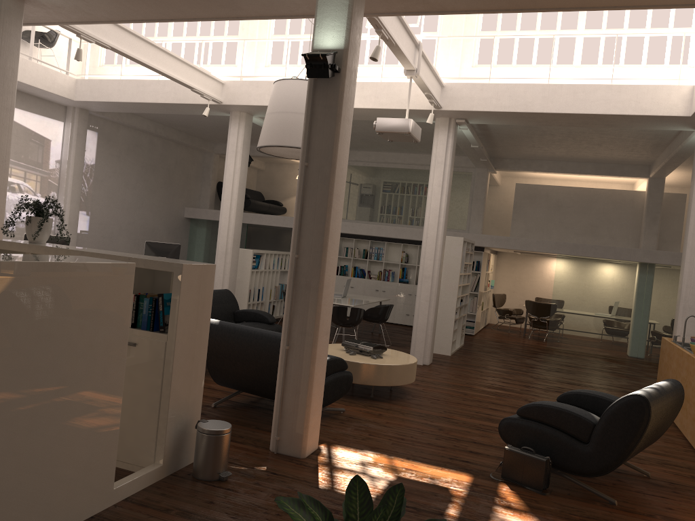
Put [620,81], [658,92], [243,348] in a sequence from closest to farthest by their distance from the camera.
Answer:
[243,348] < [658,92] < [620,81]

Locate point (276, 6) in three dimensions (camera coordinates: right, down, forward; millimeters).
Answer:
(-852, -3055, 7233)

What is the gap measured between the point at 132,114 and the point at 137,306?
1316 centimetres

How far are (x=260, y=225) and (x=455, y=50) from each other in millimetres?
10245

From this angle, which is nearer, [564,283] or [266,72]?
[266,72]

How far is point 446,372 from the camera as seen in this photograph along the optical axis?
11.6 meters

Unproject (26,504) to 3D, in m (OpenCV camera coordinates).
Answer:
(-2.09, 1.59, 3.92)

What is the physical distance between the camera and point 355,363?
28.6 feet

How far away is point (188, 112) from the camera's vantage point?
1430cm

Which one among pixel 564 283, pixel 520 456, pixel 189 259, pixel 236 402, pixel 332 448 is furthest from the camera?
pixel 189 259

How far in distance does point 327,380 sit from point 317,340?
1463mm

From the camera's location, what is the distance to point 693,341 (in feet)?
28.7

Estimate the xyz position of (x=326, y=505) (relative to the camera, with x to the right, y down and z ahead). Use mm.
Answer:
(-177, 2089, 5140)

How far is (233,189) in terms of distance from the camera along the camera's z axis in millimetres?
13681

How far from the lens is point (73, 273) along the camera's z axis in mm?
4084

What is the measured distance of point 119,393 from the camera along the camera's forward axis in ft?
15.3

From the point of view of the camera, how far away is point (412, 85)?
1159 centimetres

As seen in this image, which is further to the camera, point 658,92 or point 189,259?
point 189,259

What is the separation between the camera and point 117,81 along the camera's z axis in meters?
13.9

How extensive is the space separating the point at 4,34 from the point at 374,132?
9.80 meters

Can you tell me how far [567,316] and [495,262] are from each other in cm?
476

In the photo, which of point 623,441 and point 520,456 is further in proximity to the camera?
point 520,456

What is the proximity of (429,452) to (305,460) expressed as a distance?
1499mm
